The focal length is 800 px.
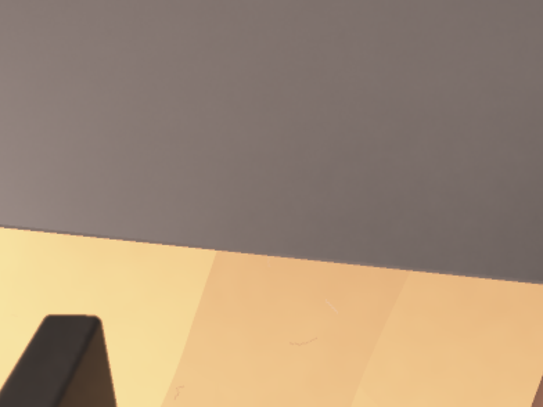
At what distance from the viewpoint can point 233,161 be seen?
0.16 metres

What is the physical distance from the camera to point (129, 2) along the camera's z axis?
0.542ft

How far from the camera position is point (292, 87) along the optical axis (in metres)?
0.16

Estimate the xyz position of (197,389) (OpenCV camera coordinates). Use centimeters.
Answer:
(-2.1, 5.3, 23.2)

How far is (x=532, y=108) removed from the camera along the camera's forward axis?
0.15 metres

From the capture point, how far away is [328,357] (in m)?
0.22

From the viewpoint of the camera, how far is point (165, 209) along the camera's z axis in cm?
16.5

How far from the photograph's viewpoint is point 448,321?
0.21 meters

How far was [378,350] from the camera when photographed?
218 millimetres

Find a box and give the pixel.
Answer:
(381, 47)
